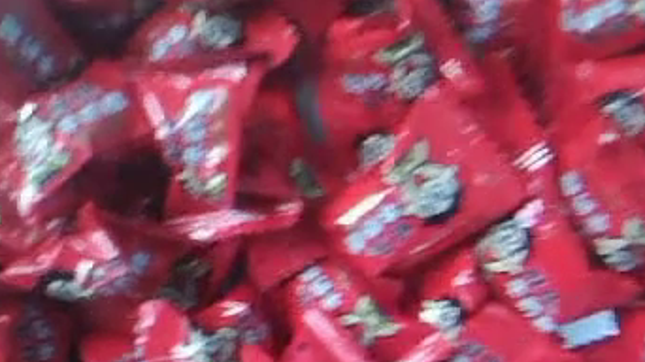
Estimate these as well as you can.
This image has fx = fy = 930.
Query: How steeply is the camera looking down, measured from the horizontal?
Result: ~77°
